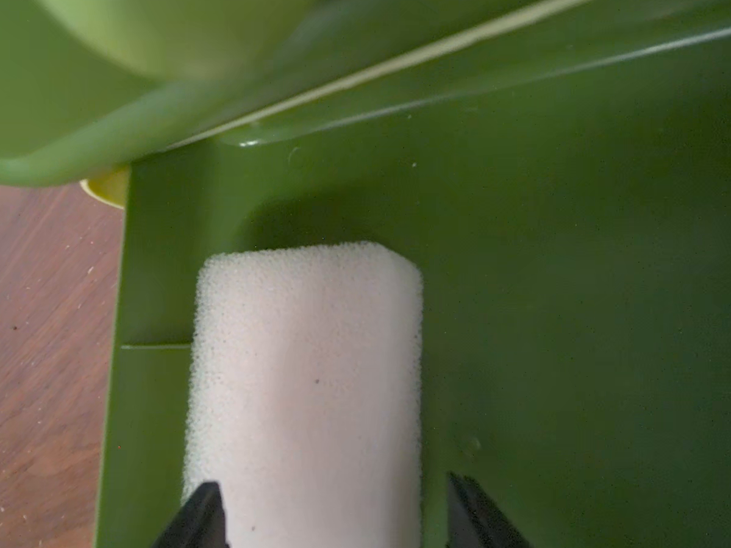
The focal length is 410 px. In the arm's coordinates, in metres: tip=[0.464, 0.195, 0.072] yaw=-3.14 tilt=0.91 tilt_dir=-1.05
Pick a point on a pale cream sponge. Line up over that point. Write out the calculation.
Pale cream sponge: pixel (304, 392)
Spot straight below the gripper: (348, 492)
Gap right in the picture ≈ -0.011 m
Gap up in the picture ≈ 0.023 m
Picture right, in the arm's axes = (cos(yaw), sin(yaw)) = (cos(-3.14), sin(-3.14)) = (-1.000, -0.002)
Picture up, in the arm's axes = (-sin(yaw), cos(yaw)) = (0.002, -1.000)
Move = gap right × picture right + gap up × picture up = -0.011 × (-1.000, -0.002) + 0.023 × (0.002, -1.000) = (0.011, -0.023) m
New position = tip + move = (0.464, 0.195) + (0.011, -0.023) = (0.475, 0.172) m
Length of the move = √(0.011² + (-0.023)²) = 0.025 m
Lined up before the move (within 0.02 m)? 0.025 ≥ 0.02, so no
